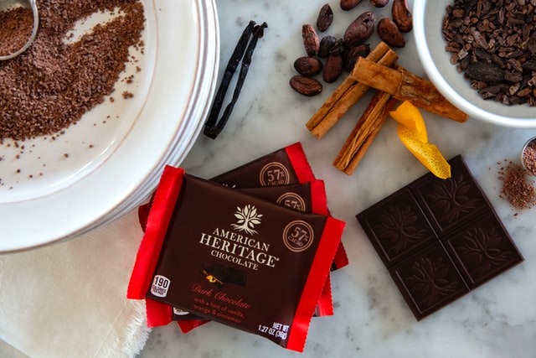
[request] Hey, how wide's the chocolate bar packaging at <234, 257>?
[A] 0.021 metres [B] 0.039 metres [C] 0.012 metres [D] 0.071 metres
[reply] D
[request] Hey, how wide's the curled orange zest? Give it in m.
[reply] 0.014 metres
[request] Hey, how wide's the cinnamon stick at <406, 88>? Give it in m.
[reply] 0.016 metres
